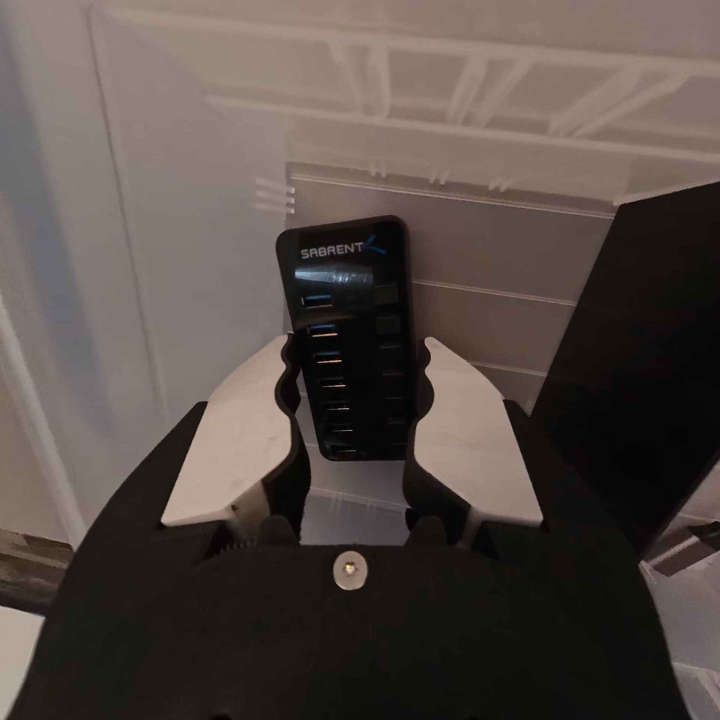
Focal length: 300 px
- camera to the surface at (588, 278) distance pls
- Approximately 125mm.
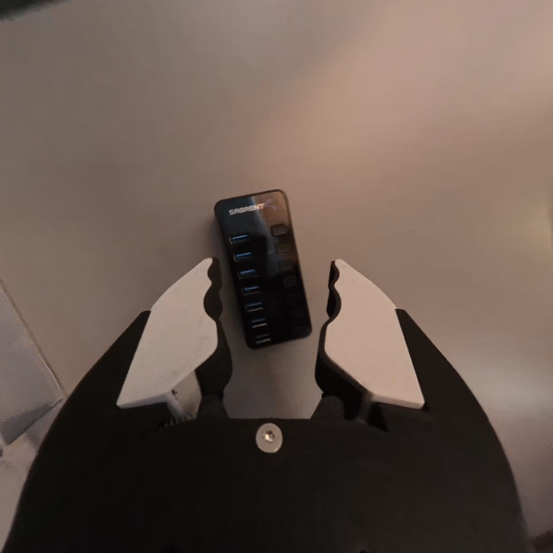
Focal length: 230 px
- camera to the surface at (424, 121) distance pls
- Approximately 182mm.
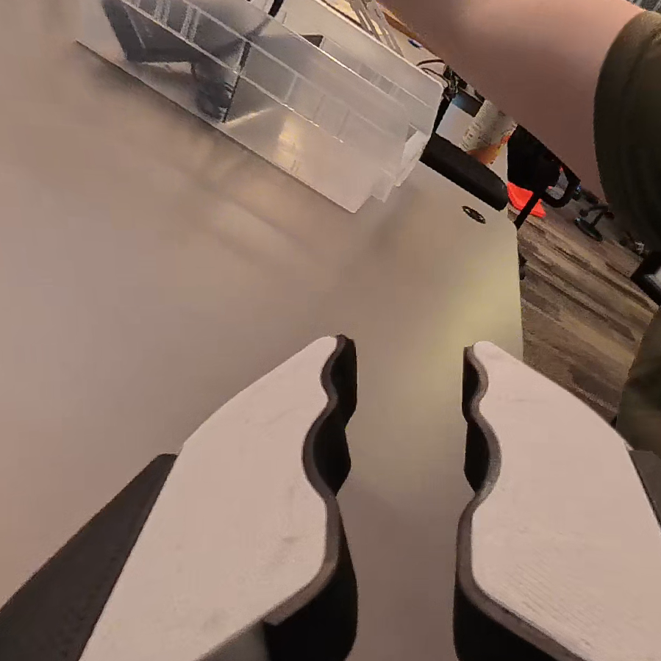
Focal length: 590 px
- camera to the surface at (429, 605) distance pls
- Approximately 244mm.
